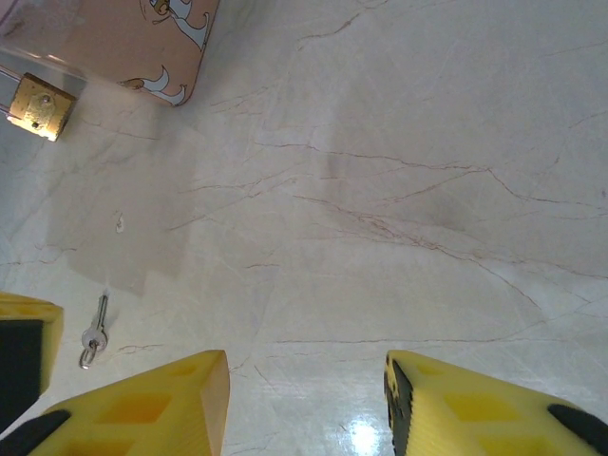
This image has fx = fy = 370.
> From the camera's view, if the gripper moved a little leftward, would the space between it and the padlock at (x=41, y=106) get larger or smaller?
smaller
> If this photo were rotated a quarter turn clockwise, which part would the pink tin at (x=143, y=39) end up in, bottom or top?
top
